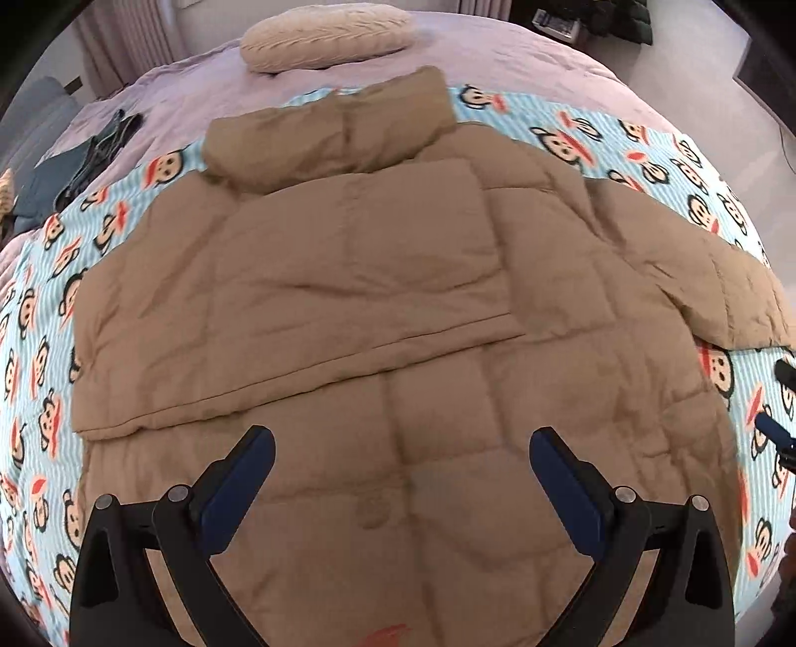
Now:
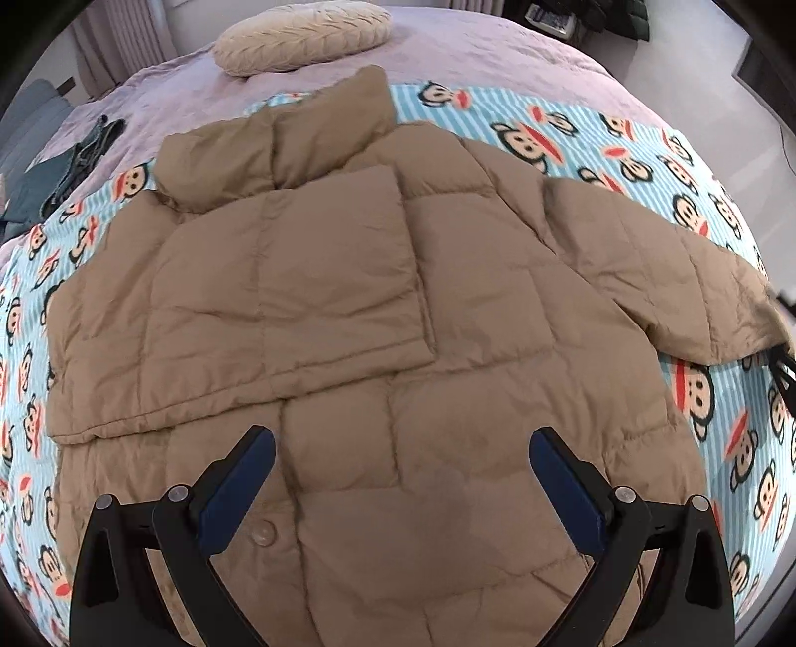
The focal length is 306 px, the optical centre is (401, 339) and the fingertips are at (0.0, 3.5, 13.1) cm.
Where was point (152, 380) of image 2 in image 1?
[227, 359]
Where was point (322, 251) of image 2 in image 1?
[417, 229]
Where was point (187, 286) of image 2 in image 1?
[268, 260]
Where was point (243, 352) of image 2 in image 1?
[343, 325]
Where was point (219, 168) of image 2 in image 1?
[289, 149]
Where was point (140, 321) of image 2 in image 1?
[202, 299]
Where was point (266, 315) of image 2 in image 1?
[364, 289]
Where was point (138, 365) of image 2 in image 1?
[204, 344]
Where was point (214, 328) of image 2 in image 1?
[306, 302]
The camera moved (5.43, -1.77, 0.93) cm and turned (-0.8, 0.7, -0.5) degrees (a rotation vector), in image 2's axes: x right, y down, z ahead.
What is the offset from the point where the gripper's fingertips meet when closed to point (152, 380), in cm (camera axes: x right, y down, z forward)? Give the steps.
Match in image 1: (227, 359)
Lens distortion: too large to triangulate
Depth by eye ≈ 14.6 cm
Right of the camera ≈ -15.8 cm
Down from the camera ≈ 2.6 cm
From the fingertips = (right, down, depth) − fingertips = (-15.8, 2.6, 14.6) − (0.0, 3.5, 13.1) = (-15.8, -0.9, 1.5) cm
If I closed now, would that point be between the fingertips? no
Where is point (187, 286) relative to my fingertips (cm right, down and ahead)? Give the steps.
Match in image 1: (268, 260)
Lens distortion: too large to triangulate
Depth by eye ≈ 16.1 cm
Right of the camera ≈ -13.9 cm
Down from the camera ≈ -3.4 cm
From the fingertips = (right, down, depth) − fingertips = (-13.9, -3.4, 16.1) − (0.0, 3.5, 13.1) = (-13.9, -6.9, 3.0) cm
If I closed now, would that point be between the fingertips? no
